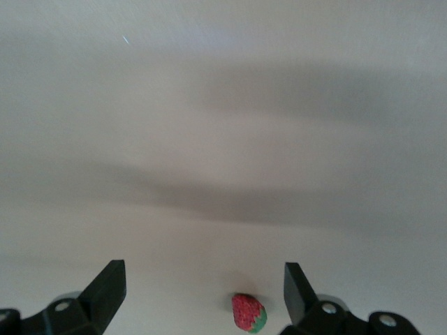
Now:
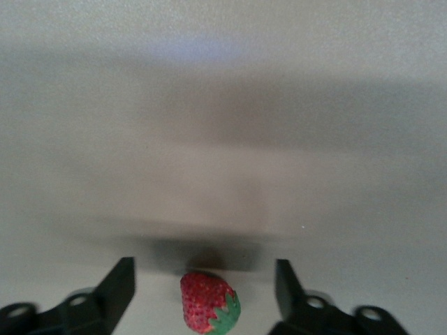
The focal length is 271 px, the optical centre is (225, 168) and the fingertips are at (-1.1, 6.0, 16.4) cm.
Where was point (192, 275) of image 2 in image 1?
[238, 296]
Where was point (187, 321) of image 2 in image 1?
[238, 324]
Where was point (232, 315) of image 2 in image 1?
[263, 320]
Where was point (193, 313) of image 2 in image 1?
[242, 319]
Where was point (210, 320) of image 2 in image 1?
[251, 323]
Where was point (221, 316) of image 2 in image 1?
[257, 321]
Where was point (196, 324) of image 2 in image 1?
[244, 326]
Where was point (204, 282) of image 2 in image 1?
[246, 301]
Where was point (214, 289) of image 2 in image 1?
[253, 306]
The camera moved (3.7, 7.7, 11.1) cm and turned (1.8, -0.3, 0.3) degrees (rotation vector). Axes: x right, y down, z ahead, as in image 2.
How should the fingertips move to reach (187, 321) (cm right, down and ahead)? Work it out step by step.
Match in image 1: (238, 324)
Lens distortion: small
With the camera's turn undone = (238, 324) rotated by (-1.8, 0.3, -0.3) degrees = (241, 336)
Shift in x = 241 - 187 = 54 px
Pixels from centre = 241 - 225 = 16 px
Depth = (focal length × move right - pixels from centre × move ahead) / shift = (271 × 3.7 - 16 × 11.1) / 54 = (1002.7 - 177.6) / 54 = 825.1 / 54 = 15.3 cm
Right of the camera = (x - centre x) × depth / focal length = (187 - 225) × 15.3 / 271 = -2.1 cm
Down from the camera = (y - centre y) × depth / focal length = (321 - 168) × 15.3 / 271 = 8.6 cm
From the fingertips = (right, down, depth) - fingertips = (-2.1, 8.6, 15.3) - (-1.1, 6.0, 16.4) = (-1.0, 2.6, -1.1) cm
Would the fingertips close on that exact spot? no
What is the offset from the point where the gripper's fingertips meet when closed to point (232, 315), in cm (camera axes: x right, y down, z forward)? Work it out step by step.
Match in image 1: (263, 320)
Lens distortion: small
With the camera's turn undone = (263, 320) rotated by (-1.8, 0.3, -0.3) degrees = (266, 331)
Shift in x = 266 - 232 = 34 px
Pixels from centre = 266 - 225 = 41 px
Depth = (focal length × move right - pixels from centre × move ahead) / shift = (271 × 3.7 - 41 × 11.1) / 34 = (1002.7 - 455.1) / 34 = 547.6 / 34 = 16.1 cm
Right of the camera = (x - centre x) × depth / focal length = (232 - 225) × 16.1 / 271 = 0.4 cm
Down from the camera = (y - centre y) × depth / focal length = (315 - 168) × 16.1 / 271 = 8.7 cm
From the fingertips = (right, down, depth) - fingertips = (0.4, 8.7, 16.1) - (-1.1, 6.0, 16.4) = (1.5, 2.7, -0.3) cm
Would the fingertips close on that exact spot? no
